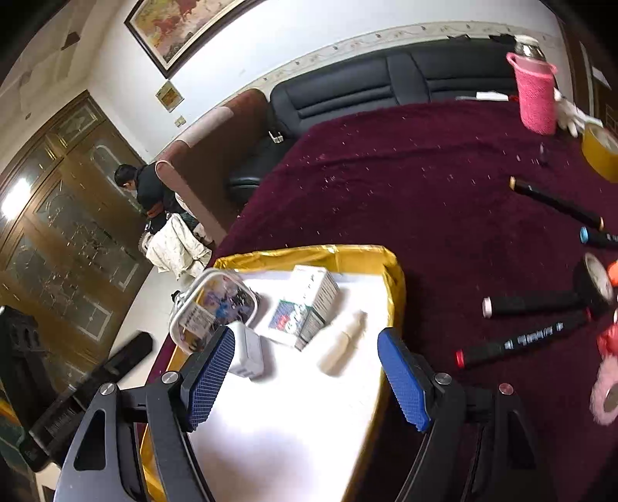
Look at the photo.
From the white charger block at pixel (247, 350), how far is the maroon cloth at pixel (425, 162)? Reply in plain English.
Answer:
Approximately 33.3 centimeters.
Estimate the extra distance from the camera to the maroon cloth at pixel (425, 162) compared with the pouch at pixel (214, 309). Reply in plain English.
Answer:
About 5.4 centimeters.
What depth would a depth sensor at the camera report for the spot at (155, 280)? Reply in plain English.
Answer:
Maybe 231.1 centimeters.
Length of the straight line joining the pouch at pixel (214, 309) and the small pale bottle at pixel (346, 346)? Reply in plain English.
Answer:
It's about 14.0 centimeters.
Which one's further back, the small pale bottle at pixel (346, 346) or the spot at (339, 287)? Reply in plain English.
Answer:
The spot at (339, 287), it's more distant.
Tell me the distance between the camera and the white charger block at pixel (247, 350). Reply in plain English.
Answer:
About 20.6 centimeters.
